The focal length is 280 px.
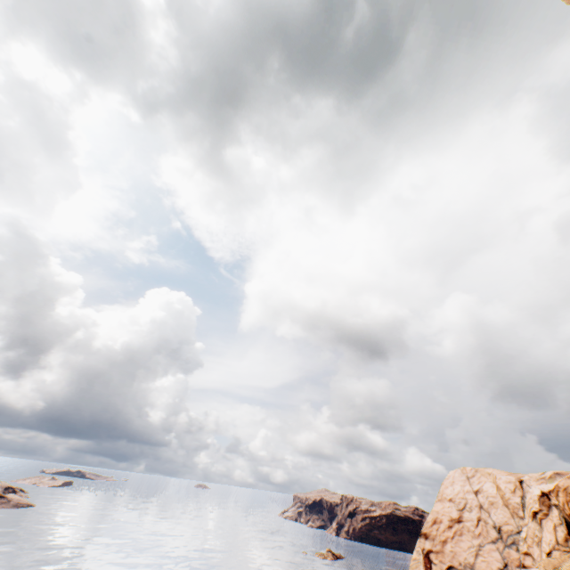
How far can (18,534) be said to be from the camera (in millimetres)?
69062

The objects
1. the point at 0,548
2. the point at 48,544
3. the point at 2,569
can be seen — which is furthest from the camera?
the point at 48,544

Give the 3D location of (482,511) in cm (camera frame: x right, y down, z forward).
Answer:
(5031, 5781, 7269)

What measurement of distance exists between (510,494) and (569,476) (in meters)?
25.2

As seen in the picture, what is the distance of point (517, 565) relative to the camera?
60719 mm

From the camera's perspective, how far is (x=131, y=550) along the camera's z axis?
226 ft

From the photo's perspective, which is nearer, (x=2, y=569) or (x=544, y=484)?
(x=2, y=569)

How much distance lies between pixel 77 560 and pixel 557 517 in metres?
93.5

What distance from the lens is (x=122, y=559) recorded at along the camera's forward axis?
62.4m

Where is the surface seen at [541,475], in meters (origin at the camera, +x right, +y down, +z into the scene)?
(59.45, 43.99, 65.94)

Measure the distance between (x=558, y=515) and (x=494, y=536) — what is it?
23.5 metres

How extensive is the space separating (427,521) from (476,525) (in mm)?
12193

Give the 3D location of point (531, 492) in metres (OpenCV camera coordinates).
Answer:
(51.01, 43.07, 59.03)

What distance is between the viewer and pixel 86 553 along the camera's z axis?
6306 cm

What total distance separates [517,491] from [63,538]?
4393 inches

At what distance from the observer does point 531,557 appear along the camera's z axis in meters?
52.5

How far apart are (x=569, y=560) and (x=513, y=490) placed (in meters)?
39.3

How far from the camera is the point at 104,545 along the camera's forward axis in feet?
230

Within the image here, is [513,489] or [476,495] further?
[476,495]

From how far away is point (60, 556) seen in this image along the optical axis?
195ft

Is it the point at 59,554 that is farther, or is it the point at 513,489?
the point at 513,489

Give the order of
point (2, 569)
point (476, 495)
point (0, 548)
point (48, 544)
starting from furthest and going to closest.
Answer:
point (476, 495) > point (48, 544) > point (0, 548) > point (2, 569)

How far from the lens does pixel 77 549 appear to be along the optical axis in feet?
213
